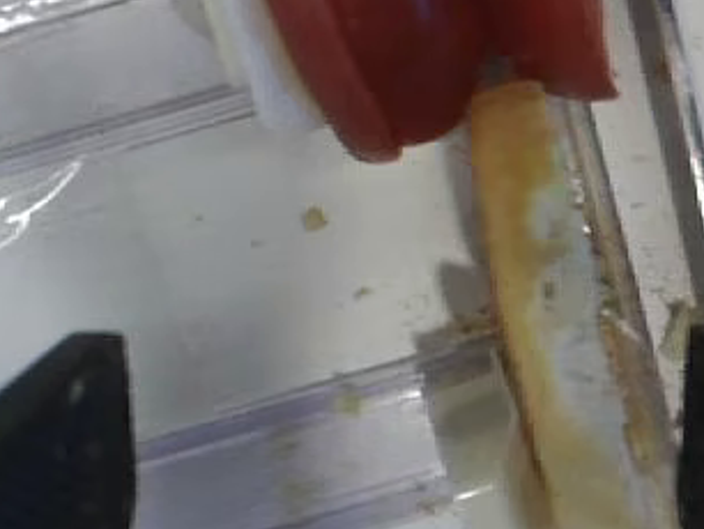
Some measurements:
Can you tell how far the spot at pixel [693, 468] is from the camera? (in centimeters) 11.5 centimeters.
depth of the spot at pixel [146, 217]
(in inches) 9.8 inches.
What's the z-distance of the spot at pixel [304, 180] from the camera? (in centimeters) 24.7 centimeters.
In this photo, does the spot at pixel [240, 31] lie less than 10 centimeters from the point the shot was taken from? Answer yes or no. No.
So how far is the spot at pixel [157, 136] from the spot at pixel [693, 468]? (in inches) 6.2 inches.
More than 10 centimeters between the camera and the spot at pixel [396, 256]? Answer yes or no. Yes.
